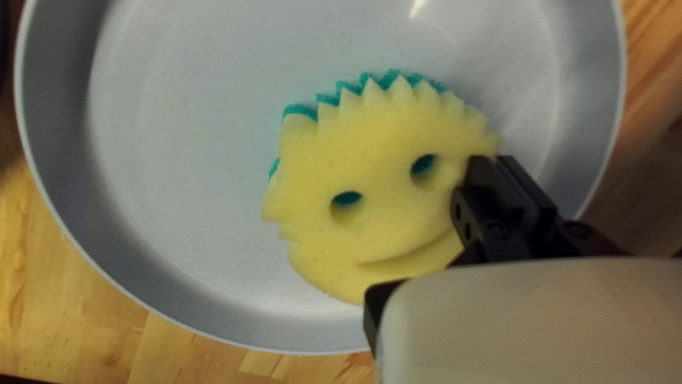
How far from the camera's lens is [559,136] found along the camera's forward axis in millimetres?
185

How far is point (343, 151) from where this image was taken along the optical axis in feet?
0.466

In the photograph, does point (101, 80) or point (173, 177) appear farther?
point (173, 177)

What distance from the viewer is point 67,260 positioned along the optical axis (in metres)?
0.214

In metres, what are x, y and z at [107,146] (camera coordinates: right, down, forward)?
(-0.107, -0.021, 0.175)

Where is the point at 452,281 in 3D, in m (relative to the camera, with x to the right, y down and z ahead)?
(0.023, 0.018, 0.076)

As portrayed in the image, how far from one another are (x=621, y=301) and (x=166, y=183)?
7.20 inches

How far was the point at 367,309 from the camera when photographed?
9.9cm

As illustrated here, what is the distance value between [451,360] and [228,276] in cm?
18.3

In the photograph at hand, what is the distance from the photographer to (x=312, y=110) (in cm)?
17.2

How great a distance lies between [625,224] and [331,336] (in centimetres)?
19.2

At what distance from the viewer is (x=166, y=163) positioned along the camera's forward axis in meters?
0.181

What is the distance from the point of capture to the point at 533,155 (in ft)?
0.632

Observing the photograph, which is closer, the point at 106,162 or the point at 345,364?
the point at 106,162

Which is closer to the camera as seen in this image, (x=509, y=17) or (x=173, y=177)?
(x=509, y=17)

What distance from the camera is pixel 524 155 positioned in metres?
0.192

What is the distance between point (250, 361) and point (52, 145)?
193mm
